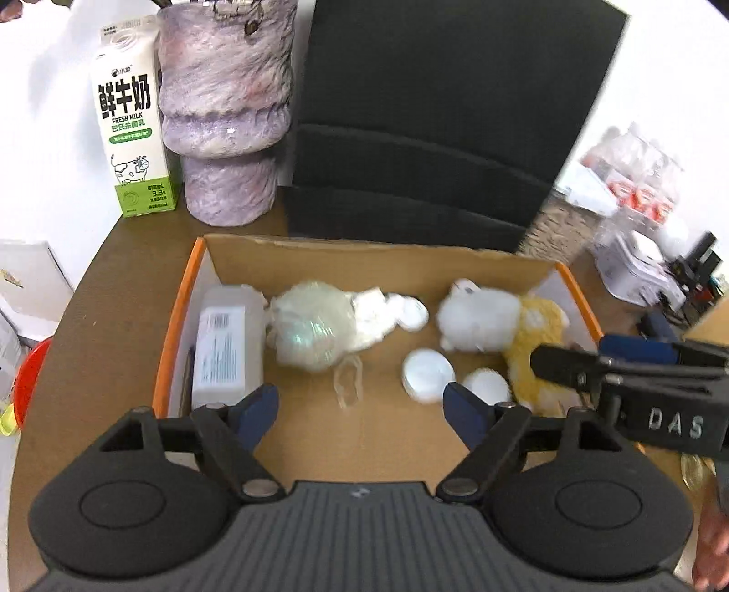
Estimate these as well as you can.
<question>If I'm looking through this camera, how far away is the crumpled plastic bag at 310,328 (inches)? Round it. Tell me briefly.</question>
<answer>Looks like 9 inches.</answer>
<question>Could you estimate how far the white-and-yellow plush toy at 497,319 is from the camera (inches)? Round it. Tell me briefly.</question>
<answer>Roughly 10 inches.</answer>
<question>How far does the camera sit from the purple vase at 223,105 (inches)? Round it. Tell me briefly.</question>
<answer>9 inches.</answer>
<question>How much is the distance from the black paper bag at 433,114 to the milk carton at 130,114 (inches)? Round it. Tell me briefly.</question>
<answer>Somewhere around 11 inches.</answer>
